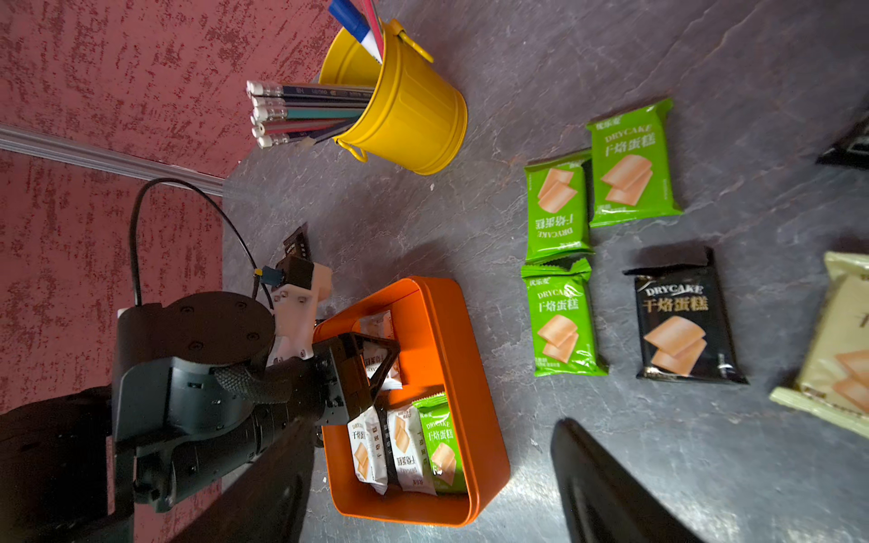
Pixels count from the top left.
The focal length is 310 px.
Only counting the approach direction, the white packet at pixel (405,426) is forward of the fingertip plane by 15 cm.
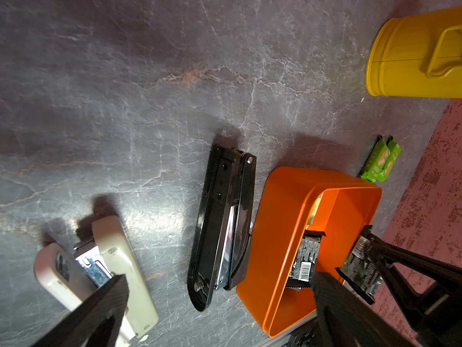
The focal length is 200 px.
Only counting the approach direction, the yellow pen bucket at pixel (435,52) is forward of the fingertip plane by 17 cm.
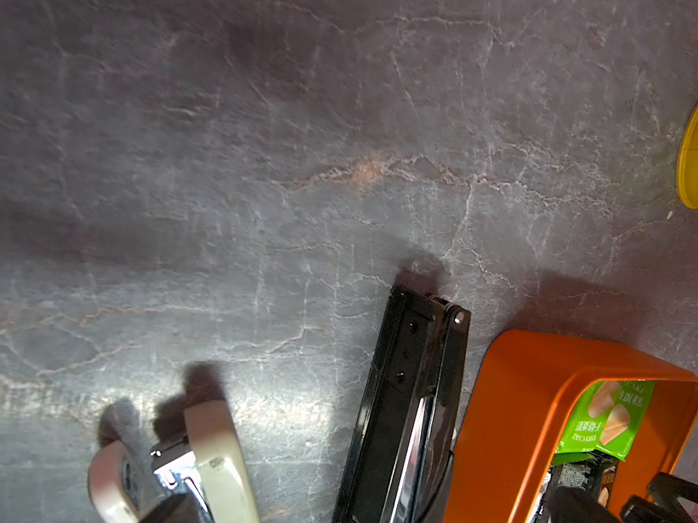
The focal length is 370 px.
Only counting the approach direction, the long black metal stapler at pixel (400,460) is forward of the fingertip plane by 7 cm.
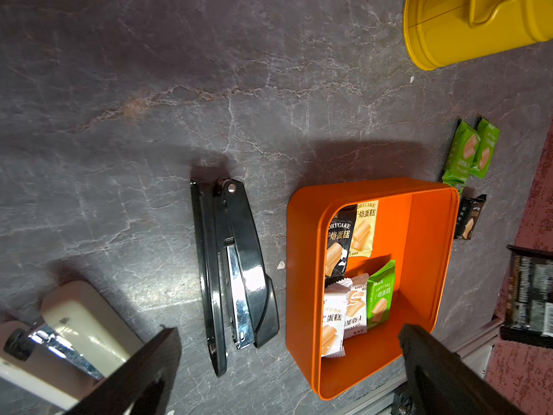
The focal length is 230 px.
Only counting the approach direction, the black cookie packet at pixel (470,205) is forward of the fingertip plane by 26 cm.
